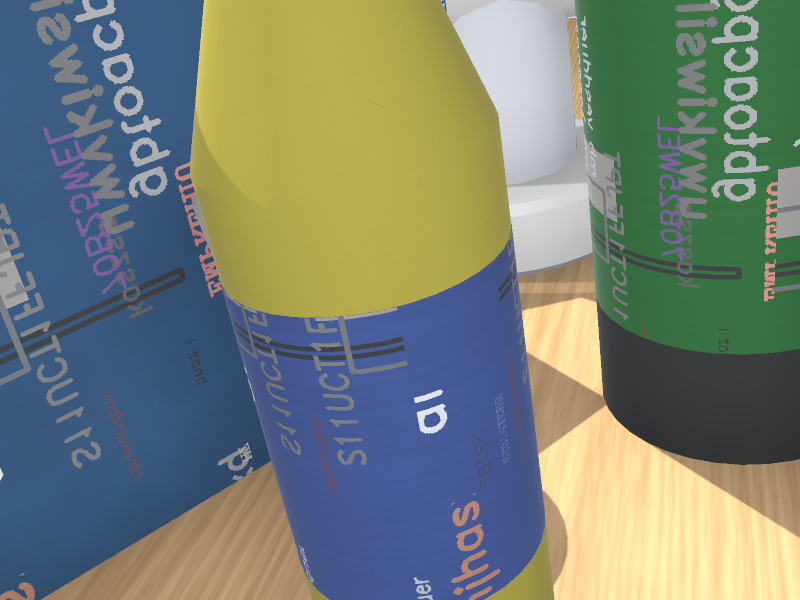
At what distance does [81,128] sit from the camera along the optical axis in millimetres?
247

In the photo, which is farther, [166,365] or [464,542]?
[166,365]

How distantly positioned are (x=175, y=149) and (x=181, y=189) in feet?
0.039

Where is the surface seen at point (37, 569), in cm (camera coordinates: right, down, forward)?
(-10.8, 8.1, 27.5)

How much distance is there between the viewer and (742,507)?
0.265 meters

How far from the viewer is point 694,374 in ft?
0.892

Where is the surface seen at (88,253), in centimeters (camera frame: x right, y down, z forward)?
(-8.7, -1.3, 25.8)

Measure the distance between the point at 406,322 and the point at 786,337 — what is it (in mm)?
144

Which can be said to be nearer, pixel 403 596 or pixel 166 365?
pixel 403 596

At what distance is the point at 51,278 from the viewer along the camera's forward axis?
253 mm

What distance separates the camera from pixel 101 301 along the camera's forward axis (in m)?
0.265

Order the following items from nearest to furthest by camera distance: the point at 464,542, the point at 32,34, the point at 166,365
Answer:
the point at 464,542
the point at 32,34
the point at 166,365

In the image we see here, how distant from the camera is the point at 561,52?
0.407 metres

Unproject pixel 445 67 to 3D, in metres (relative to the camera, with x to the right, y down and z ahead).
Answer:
(0.008, -0.040, 0.158)

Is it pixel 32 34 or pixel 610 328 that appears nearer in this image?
pixel 32 34

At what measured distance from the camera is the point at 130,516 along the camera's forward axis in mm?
290

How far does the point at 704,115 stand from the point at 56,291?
0.180 m

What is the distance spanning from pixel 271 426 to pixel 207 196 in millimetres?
51

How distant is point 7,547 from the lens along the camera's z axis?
0.267m

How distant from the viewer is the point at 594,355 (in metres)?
0.347

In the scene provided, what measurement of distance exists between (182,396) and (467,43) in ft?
0.643

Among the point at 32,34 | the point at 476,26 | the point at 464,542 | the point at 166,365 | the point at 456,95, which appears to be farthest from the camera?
the point at 476,26

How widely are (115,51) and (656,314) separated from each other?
0.556 feet
